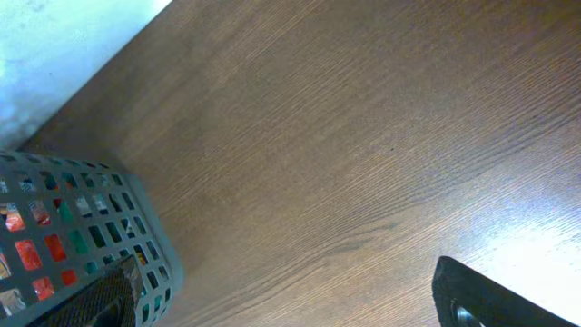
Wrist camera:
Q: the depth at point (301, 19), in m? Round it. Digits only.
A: 0.37
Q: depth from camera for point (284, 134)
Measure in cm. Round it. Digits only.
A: 38
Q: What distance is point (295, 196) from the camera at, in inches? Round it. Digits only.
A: 15
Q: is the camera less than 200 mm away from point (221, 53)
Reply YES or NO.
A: NO
